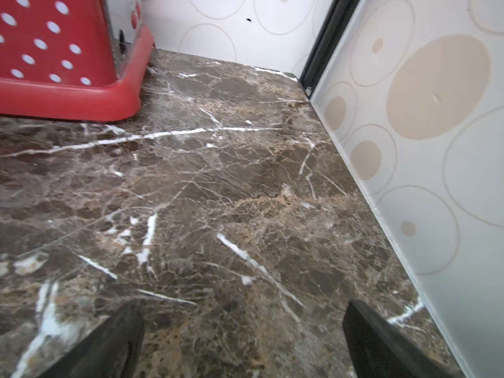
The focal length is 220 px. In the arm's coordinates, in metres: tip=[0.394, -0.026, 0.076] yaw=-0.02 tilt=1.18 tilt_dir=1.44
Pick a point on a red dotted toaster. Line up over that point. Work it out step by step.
Red dotted toaster: at (32, 56)
Where the gripper would land: (222, 337)
Error right in the picture ≈ -0.165 m
Error up in the picture ≈ 0.150 m
Picture right, in the arm's axes = (cos(yaw), sin(yaw)) = (cos(-0.02), sin(-0.02)) = (1.000, -0.020)
Picture up, in the arm's axes = (-sin(yaw), cos(yaw)) = (0.020, 1.000)
Move = error right × picture right + error up × picture up = -0.165 × (1.000, -0.020) + 0.150 × (0.020, 1.000) = (-0.162, 0.153) m
Goal = tip + move = (0.394, -0.026) + (-0.162, 0.153) = (0.232, 0.127) m
Distance to move = √((-0.162)² + 0.153²) = 0.223 m
Lined up to begin with (within 0.02 m)? 0.223 ≥ 0.02, so no
